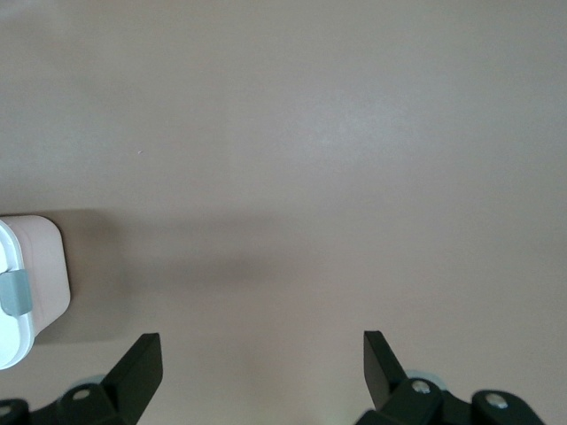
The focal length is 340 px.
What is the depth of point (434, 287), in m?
0.630
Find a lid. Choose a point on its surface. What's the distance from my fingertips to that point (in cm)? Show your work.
Where the fingertips would meet: at (263, 338), depth ~ 16.4 cm
Lid: at (16, 323), depth ~ 48.9 cm
Forward = object depth - fingertip depth = 48.9 - 16.4 = 32.5 cm
Right of the fingertips ~ -37.6 cm
Down from the fingertips ~ 9.8 cm
Distance = sqrt(forward**2 + right**2 + down**2) = sqrt(32.5**2 + (-37.6)**2 + 9.8**2) = 50.7 cm
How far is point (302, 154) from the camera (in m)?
0.600
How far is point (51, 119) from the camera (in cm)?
60.0
